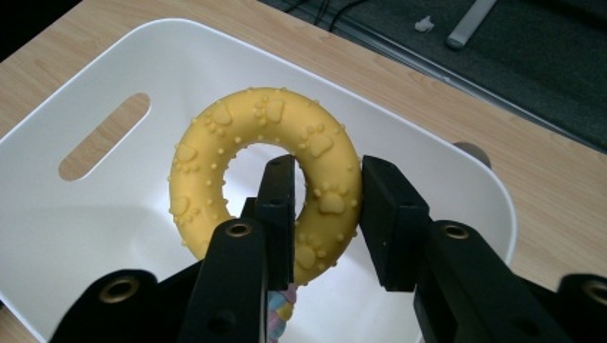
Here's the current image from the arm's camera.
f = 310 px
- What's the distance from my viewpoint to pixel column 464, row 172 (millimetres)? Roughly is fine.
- 168mm
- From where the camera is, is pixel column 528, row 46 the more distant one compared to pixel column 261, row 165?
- yes
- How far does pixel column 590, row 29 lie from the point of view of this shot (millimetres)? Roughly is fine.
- 1244mm
